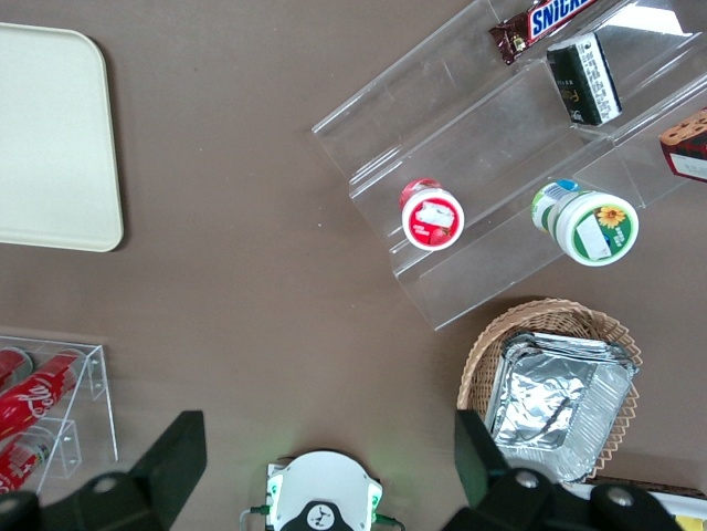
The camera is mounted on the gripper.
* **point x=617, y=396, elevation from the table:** 8.7 cm.
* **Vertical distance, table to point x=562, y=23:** 4.6 cm.
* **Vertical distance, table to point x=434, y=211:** 16.9 cm.
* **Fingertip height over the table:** 41.5 cm.
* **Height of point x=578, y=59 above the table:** 14.3 cm.
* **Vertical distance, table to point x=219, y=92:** 0.0 cm.
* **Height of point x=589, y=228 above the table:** 23.4 cm.
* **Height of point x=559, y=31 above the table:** 3.7 cm.
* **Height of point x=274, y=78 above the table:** 0.0 cm.
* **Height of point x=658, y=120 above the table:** 14.8 cm.
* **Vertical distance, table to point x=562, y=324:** 1.7 cm.
